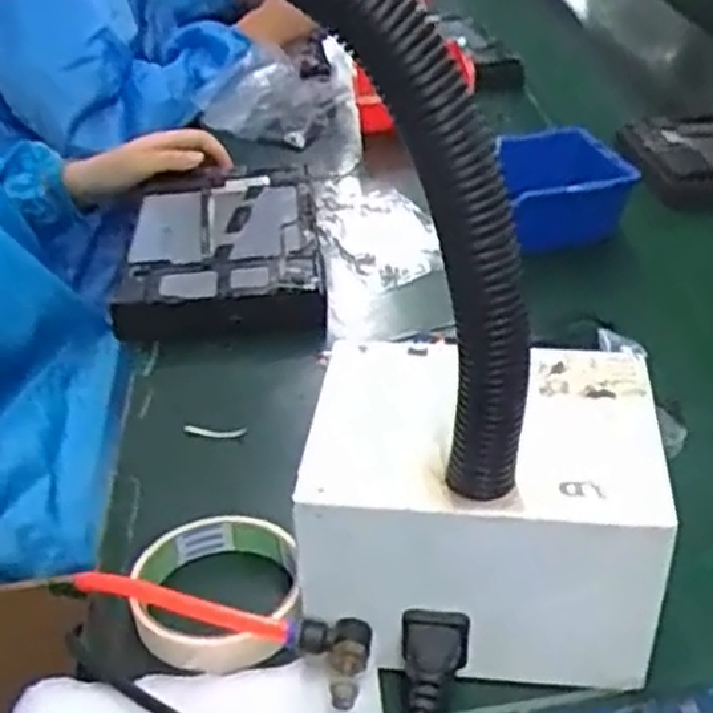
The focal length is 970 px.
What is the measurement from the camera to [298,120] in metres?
1.075

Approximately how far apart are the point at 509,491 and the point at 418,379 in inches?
3.56

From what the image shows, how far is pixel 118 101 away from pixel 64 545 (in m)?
0.496

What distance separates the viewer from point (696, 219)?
2.690 feet

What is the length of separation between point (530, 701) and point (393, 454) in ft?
0.422

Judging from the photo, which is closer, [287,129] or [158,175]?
[158,175]

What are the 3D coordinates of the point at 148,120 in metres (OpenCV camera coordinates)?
(-0.226, -0.256, 1.070)

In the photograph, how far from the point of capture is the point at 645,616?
0.408m

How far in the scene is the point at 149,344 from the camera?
70.8 cm

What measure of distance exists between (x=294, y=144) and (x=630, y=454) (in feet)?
2.327

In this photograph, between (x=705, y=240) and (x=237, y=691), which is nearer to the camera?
(x=237, y=691)

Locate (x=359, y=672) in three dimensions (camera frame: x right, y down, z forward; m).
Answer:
(0.001, 0.138, 0.419)

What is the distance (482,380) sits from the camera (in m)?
0.381

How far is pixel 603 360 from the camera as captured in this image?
47.3cm

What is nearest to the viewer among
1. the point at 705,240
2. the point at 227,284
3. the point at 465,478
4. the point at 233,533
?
the point at 465,478

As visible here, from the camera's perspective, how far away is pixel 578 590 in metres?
0.405

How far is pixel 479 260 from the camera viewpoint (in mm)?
356

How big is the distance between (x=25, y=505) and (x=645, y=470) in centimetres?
51.4

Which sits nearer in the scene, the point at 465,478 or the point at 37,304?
the point at 465,478

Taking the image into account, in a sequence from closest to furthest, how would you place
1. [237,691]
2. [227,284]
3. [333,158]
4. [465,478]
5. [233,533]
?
1. [465,478]
2. [237,691]
3. [233,533]
4. [227,284]
5. [333,158]

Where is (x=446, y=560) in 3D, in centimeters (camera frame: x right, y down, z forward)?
(3.8, 8.5, 40.1)

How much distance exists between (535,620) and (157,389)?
1.102ft

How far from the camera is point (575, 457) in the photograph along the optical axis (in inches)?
16.24
